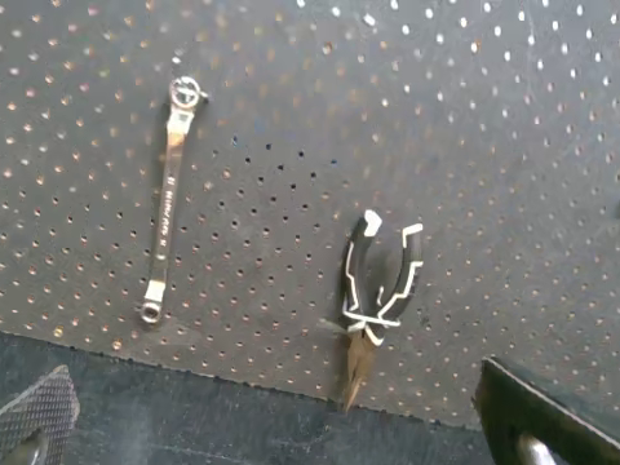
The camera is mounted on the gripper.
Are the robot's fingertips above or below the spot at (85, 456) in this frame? above
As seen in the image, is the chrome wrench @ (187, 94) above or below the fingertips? above
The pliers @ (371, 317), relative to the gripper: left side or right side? right
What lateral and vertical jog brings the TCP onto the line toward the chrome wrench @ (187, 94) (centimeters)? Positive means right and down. -7.3, -2.8
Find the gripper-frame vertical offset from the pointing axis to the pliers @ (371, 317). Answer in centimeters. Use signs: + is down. 13.0
